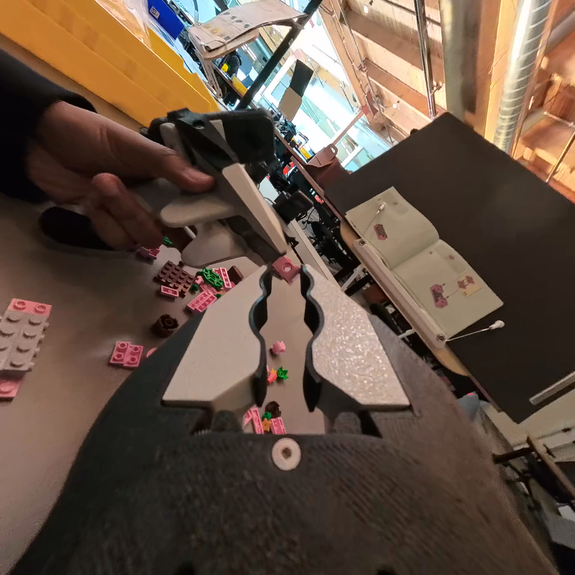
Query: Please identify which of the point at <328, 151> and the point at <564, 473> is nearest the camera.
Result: the point at <328, 151>
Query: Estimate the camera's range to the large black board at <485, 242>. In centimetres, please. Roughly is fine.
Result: 39 centimeters
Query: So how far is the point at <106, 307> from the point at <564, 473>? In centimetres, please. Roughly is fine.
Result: 458 centimeters
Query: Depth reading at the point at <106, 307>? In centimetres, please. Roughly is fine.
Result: 18 centimeters
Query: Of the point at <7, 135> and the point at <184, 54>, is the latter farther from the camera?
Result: yes
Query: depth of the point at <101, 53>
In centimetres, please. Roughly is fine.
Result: 33 centimeters
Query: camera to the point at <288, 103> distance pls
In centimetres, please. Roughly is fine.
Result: 252 centimeters
